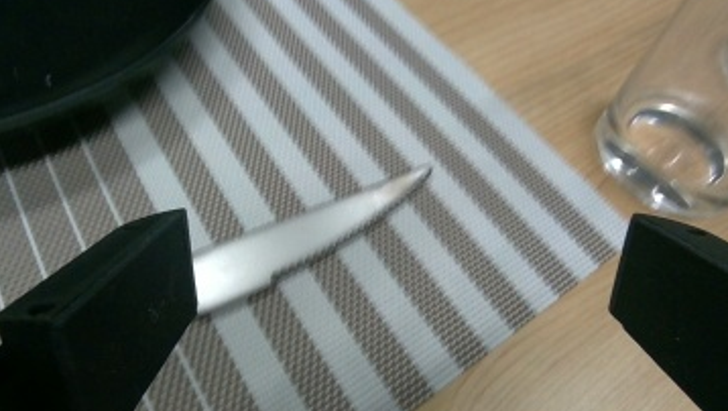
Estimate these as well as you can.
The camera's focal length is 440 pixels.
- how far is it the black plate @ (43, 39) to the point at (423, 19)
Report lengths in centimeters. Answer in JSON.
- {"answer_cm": 17}
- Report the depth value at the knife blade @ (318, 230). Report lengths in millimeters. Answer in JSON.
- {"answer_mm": 152}
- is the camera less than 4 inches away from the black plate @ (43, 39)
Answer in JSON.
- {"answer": false}
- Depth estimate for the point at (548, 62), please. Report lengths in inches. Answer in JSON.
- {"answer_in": 9}
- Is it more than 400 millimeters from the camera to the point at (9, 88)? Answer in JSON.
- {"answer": false}
